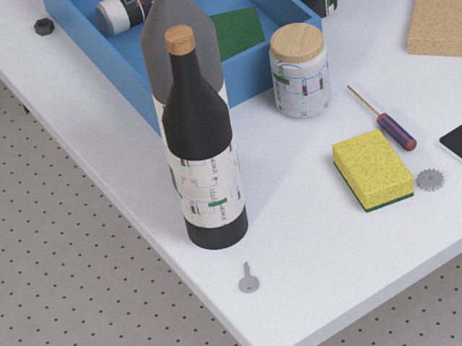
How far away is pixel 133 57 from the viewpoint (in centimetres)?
173.2

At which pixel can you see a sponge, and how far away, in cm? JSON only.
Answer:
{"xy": [372, 170], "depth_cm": 146.1}

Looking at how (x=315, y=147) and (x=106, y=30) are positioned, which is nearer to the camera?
(x=315, y=147)

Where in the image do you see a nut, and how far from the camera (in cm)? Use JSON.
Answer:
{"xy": [44, 27], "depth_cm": 179.5}

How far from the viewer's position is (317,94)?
1.567m

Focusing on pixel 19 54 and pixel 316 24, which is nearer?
pixel 316 24

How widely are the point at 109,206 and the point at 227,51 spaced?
2.811ft

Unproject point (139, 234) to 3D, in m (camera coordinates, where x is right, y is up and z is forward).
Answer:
(-0.181, -0.122, 2.375)

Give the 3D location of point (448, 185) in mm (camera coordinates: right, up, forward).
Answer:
(267, -16, 1473)

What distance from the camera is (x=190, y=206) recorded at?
1.403 m

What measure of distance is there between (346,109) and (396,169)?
0.169m

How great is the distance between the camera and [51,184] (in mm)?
2513

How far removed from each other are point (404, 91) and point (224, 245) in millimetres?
351

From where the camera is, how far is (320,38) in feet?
5.038

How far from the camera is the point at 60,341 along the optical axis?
2207mm

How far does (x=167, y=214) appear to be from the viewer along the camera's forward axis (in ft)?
4.923

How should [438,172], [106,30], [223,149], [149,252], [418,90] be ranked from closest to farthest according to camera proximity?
[223,149] → [438,172] → [418,90] → [106,30] → [149,252]

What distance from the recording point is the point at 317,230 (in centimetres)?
144.8

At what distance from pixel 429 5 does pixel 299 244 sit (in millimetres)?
452
